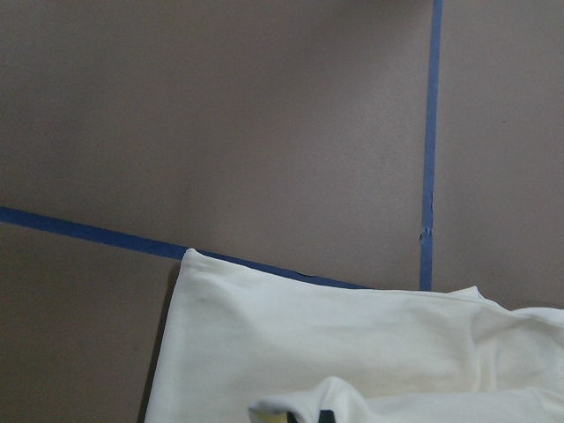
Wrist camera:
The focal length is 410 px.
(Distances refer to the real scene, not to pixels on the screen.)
Please compute the straight-line distance between the spot at pixel (391,293) and the spot at pixel (369,257).

3.3 cm

Now find how far the spot at pixel (179,126) is from the spot at pixel (435,188).

22.0 cm

Quick check: how far is the spot at pixel (156,345) from the spot at pixel (254,166)?

14.9 cm

Which object lies further away from the lens, the spot at pixel (391,293) or the spot at pixel (435,188)?

the spot at pixel (435,188)

Say the depth of the spot at pixel (156,345).

27.2 cm

Let me know the depth of the spot at pixel (208,168).

31.7 cm

Quick one: depth of the spot at pixel (369,257)?

31.9 cm

